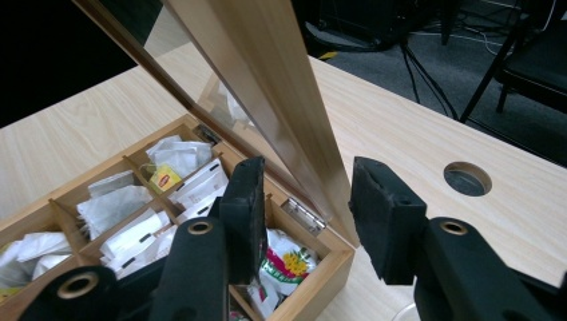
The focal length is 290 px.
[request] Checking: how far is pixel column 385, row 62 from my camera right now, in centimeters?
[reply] roughly 162 centimeters
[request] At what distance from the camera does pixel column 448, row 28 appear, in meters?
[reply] roughly 1.47 meters
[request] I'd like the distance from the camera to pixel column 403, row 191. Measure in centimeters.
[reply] roughly 8 centimeters
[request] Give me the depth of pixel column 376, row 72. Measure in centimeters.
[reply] roughly 155 centimeters
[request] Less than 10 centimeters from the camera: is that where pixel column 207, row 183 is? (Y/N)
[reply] N
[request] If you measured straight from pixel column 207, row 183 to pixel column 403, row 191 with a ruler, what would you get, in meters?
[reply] roughly 0.22 meters
